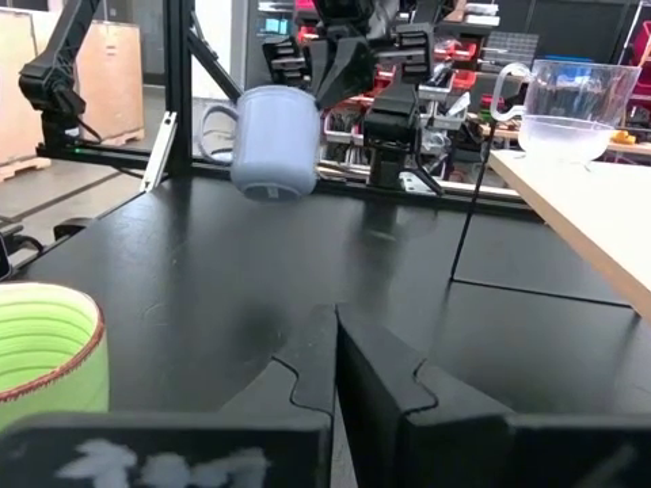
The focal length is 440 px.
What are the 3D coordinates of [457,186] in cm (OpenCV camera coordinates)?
(22.5, -9.9, 77.8)

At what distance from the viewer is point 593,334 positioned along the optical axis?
424 millimetres

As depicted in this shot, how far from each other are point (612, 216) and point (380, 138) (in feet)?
1.54

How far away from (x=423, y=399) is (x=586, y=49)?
14.079ft

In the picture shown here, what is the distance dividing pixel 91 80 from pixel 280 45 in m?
3.48

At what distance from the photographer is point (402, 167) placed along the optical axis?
2.388ft

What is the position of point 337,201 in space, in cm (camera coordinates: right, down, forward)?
(1.7, -6.7, 70.3)

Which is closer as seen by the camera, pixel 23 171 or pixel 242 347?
pixel 242 347

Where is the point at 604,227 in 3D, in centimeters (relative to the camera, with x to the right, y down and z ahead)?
(15.5, -0.9, 25.8)

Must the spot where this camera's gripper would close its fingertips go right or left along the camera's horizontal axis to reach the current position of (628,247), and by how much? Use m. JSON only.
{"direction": "right", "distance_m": 0.150}

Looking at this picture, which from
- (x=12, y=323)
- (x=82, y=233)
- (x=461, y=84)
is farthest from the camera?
(x=461, y=84)

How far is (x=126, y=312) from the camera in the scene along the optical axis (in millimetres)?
374

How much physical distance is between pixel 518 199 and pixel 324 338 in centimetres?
75.4

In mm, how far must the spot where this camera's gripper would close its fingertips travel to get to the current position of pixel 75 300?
158

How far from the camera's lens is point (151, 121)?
3.94m

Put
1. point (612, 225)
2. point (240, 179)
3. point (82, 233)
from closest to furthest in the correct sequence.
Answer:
point (612, 225) < point (240, 179) < point (82, 233)

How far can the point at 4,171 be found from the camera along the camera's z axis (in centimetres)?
297.2

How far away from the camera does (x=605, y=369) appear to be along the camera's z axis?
376mm

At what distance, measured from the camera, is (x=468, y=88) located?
7.428 ft

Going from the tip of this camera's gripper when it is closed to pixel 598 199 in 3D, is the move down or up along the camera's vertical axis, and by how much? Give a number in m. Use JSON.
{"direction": "up", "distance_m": 0.048}

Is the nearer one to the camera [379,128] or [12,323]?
[12,323]

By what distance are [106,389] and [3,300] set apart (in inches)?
2.71

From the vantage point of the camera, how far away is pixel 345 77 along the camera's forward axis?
442mm

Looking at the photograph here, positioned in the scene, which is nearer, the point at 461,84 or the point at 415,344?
the point at 415,344

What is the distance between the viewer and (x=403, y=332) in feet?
1.29

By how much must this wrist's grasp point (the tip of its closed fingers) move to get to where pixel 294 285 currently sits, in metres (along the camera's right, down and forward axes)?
(-0.033, 0.023, 0.340)

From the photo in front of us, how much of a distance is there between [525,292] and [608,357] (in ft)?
0.35
